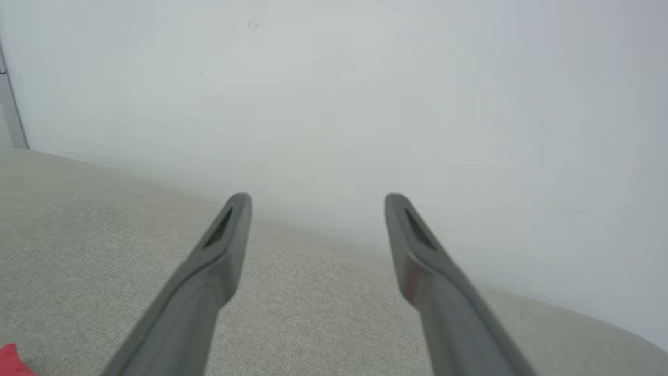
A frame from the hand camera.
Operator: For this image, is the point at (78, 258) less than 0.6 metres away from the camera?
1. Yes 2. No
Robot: 1
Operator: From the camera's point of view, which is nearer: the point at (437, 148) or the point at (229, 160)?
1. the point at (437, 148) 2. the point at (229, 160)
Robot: 1
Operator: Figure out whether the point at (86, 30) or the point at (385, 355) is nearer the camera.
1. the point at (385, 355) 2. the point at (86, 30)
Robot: 1
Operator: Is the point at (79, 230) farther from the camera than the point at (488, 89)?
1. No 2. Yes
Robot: 1
